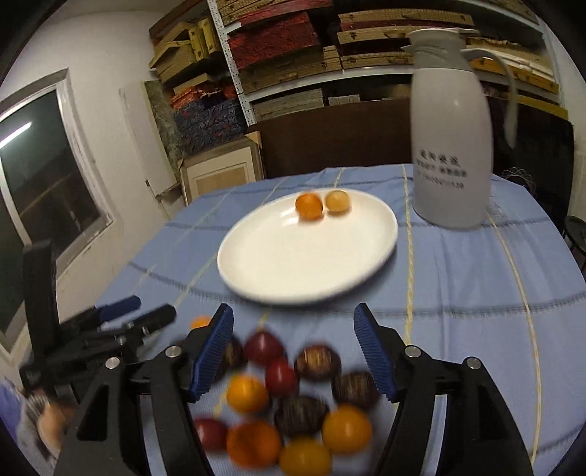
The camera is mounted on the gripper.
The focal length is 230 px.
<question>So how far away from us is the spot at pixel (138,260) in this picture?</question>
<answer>Around 0.461 m</answer>
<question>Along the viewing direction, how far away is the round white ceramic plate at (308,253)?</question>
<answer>Around 0.322 m</answer>
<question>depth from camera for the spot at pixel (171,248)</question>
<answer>Around 0.462 m</answer>
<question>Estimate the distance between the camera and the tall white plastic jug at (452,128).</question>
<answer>Around 0.204 m</answer>
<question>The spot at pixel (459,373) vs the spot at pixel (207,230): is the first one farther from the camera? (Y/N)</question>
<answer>N</answer>
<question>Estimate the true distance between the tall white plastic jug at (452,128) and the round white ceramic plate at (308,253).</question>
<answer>Around 0.270 m</answer>
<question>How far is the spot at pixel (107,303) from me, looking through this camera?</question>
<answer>Around 0.361 m</answer>
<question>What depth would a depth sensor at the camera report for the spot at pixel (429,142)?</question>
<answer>Around 0.242 m</answer>
